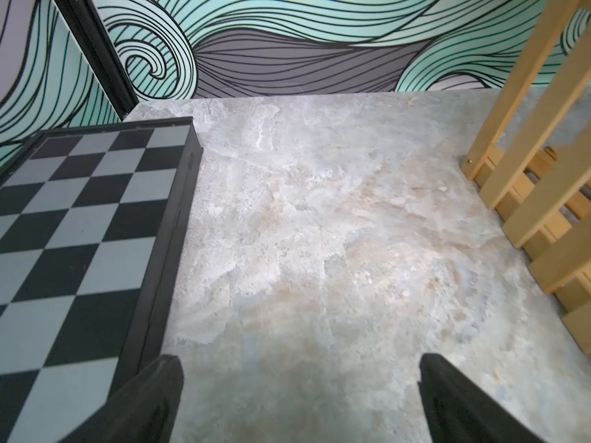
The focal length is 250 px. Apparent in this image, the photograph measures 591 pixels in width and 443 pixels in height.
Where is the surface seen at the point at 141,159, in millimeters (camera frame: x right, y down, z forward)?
(-138, -52, 226)

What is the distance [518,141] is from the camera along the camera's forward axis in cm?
18.9

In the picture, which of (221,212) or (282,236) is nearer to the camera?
(282,236)

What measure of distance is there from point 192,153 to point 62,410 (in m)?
0.208

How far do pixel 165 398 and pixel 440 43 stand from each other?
49.3 centimetres

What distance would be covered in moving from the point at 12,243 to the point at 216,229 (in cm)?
13.1

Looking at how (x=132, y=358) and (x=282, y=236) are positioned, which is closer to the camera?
(x=132, y=358)

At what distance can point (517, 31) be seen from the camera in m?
0.357

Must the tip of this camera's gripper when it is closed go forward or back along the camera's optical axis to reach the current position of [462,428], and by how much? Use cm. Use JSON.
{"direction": "back", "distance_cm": 2.5}

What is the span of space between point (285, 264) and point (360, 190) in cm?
10.6

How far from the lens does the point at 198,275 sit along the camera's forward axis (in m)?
0.190

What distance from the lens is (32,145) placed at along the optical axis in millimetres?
248

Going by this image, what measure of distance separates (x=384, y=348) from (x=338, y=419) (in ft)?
0.149

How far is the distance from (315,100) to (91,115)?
0.332 m

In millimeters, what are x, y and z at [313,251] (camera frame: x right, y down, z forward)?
(15, 23, 199)

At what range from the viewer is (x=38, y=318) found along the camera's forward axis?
134 millimetres

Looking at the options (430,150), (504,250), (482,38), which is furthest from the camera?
(482,38)

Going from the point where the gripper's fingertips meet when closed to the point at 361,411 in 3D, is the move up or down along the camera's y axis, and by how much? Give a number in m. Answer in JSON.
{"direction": "down", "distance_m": 0.043}

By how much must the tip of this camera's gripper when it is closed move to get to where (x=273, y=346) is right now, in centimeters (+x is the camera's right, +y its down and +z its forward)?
(-1.5, 2.1, 6.1)

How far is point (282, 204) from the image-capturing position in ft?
0.773

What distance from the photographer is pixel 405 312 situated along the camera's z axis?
0.539ft

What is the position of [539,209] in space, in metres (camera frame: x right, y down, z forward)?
(0.171, -0.008, 0.172)

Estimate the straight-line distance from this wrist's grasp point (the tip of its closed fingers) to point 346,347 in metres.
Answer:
0.069

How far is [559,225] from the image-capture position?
6.64 inches

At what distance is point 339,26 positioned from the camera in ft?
1.188

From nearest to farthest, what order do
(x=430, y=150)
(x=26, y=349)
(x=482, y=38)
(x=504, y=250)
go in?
(x=26, y=349)
(x=504, y=250)
(x=430, y=150)
(x=482, y=38)

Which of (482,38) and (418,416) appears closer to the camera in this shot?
(418,416)
